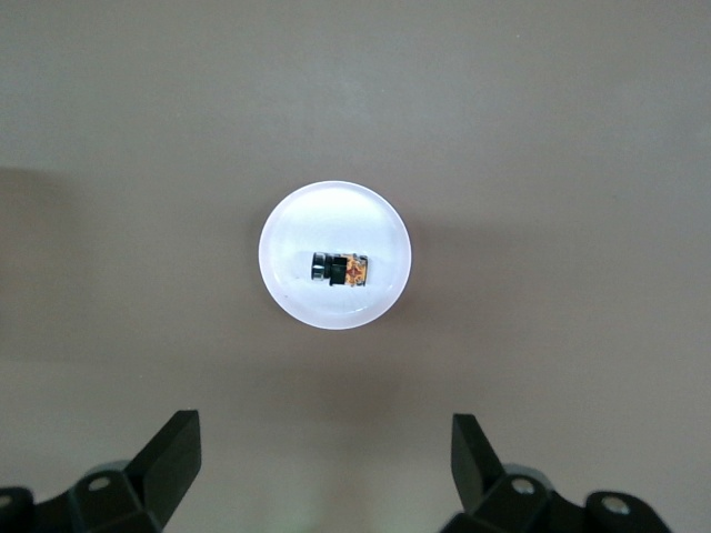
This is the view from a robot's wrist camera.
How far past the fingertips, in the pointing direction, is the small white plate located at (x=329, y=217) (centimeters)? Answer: 37.4 cm
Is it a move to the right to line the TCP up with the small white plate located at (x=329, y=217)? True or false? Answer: false
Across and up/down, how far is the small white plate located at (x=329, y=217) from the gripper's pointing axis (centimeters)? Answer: 2.1 cm left / 8.0 cm up
